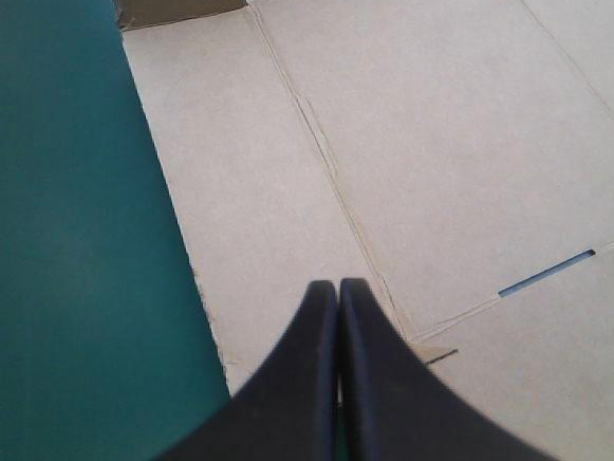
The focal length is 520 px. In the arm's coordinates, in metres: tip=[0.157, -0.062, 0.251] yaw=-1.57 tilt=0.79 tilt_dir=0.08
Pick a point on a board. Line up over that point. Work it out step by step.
Board: pixel (476, 144)
Spot straight below the gripper: (369, 375)
Gap right in the image ≈ 0.075 m
Gap up in the image ≈ 0.137 m
Image right, in the arm's axes = (cos(yaw), sin(yaw)) = (cos(-1.57), sin(-1.57)) = (0.001, -1.000)
Image up, in the arm's axes = (-sin(yaw), cos(yaw)) = (1.000, 0.001)
Move = gap right × image right + gap up × image up = 0.075 × (0.001, -1.000) + 0.137 × (1.000, 0.001) = (0.137, -0.075) m
Goal = tip + move = (0.157, -0.062) + (0.137, -0.075) = (0.294, -0.137) m
Distance to move = √(0.137² + (-0.075)²) = 0.156 m
Lined up before the move (within 0.02 m)? 0.156 ≥ 0.02, so no
